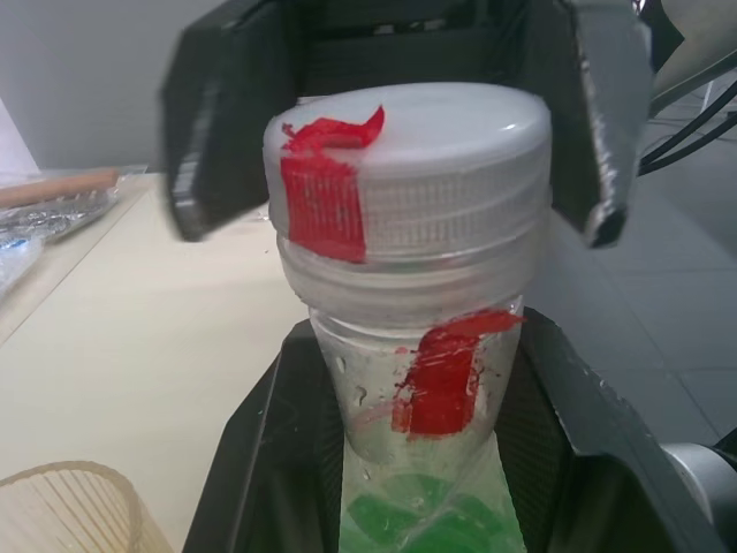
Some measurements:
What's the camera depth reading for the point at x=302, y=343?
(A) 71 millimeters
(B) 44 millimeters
(A)
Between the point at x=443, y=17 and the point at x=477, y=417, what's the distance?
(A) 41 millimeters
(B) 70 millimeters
(B)
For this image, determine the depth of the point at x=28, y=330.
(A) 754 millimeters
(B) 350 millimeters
(B)
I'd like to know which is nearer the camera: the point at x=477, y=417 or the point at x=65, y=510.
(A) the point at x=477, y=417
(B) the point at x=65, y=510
(A)
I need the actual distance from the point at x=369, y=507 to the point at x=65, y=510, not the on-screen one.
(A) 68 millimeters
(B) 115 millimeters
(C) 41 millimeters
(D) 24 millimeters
(B)
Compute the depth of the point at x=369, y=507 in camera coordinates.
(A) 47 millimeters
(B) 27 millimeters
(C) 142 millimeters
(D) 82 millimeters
(D)
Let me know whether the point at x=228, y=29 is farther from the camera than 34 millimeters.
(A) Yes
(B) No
(A)
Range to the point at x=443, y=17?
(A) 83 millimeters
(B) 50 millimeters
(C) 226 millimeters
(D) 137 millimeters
(A)
